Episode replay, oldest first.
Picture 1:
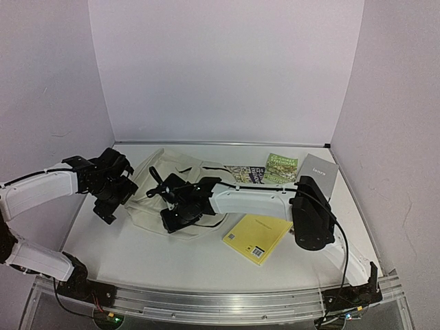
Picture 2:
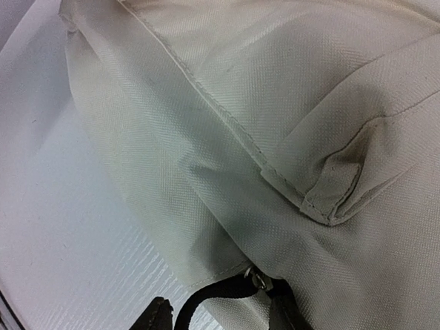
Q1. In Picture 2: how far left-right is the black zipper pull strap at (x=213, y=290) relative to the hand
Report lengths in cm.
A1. Approximately 0.7cm to the left.

